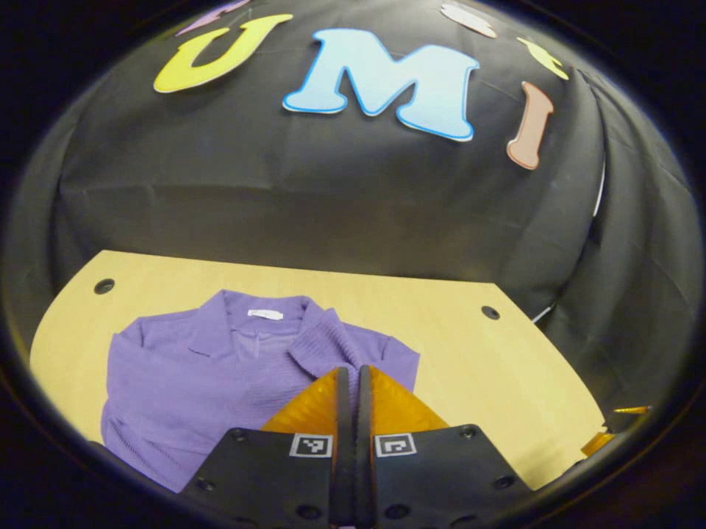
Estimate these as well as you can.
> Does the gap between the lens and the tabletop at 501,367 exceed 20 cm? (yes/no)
yes
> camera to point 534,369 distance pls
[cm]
30 cm
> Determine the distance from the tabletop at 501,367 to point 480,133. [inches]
20 in
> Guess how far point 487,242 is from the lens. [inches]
20 in
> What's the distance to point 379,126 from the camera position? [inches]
14 in
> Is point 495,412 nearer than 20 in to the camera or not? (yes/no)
yes
